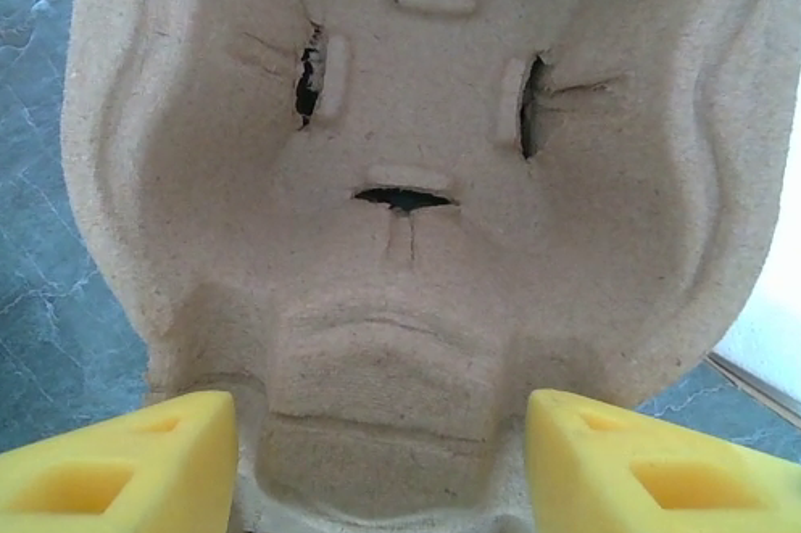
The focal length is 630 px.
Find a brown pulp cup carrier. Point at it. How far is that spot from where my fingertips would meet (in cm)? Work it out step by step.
Where the fingertips would meet: at (379, 418), depth ~ 9.3 cm
Brown pulp cup carrier: at (419, 90), depth ~ 12.6 cm
Ahead = object depth - fingertip depth = 12.6 - 9.3 = 3.3 cm
Right of the fingertips ~ 0.8 cm
Down from the fingertips ~ -5.3 cm
Straight-line distance = sqrt(ahead**2 + right**2 + down**2) = sqrt(3.3**2 + 0.8**2 + (-5.3)**2) = 6.3 cm
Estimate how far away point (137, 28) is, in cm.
9.2
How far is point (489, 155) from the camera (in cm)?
12.4
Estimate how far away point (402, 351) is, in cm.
8.7
